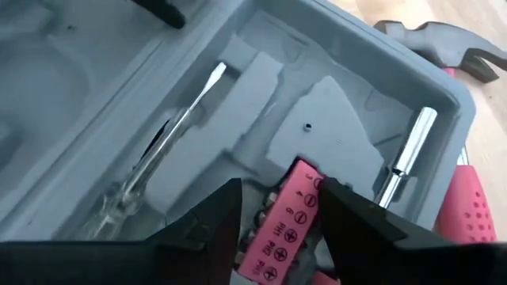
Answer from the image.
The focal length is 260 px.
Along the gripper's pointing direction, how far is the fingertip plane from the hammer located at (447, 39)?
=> about 5.1 cm
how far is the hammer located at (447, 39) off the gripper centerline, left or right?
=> right by 9.3 cm
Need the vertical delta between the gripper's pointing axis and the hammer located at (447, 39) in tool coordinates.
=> up by 6.0 cm
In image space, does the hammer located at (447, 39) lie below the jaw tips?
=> no
